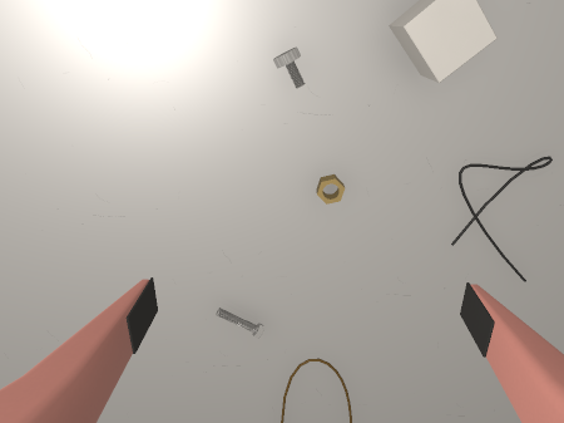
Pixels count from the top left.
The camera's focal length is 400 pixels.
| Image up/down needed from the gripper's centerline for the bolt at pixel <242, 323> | down |
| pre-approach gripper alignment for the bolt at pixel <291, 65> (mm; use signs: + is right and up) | [-13, 54] |
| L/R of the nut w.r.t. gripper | right |
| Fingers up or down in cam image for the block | up |
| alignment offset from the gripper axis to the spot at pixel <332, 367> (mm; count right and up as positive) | [33, -323] |
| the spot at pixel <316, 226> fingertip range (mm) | 309 |
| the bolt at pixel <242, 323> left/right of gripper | left |
